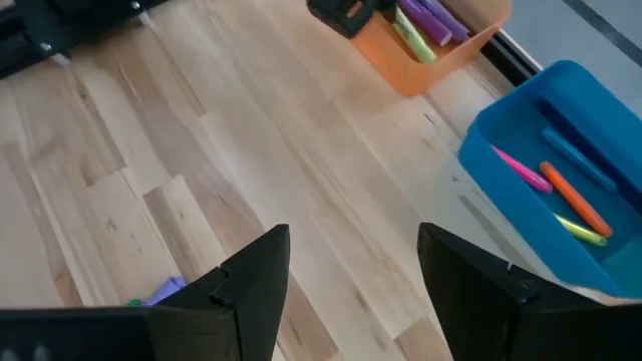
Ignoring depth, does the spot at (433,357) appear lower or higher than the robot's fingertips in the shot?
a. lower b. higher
a
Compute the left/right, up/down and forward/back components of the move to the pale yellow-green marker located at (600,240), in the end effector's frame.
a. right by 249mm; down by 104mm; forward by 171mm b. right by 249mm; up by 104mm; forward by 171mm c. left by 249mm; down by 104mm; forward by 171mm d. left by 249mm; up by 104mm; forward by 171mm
a
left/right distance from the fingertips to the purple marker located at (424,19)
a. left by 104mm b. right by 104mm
b
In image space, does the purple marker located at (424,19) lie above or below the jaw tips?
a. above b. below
a
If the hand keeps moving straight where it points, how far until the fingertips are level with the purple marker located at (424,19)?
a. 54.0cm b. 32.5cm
b
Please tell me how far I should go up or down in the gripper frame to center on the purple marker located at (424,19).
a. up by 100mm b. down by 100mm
a
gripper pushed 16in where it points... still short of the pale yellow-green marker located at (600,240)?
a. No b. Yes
a
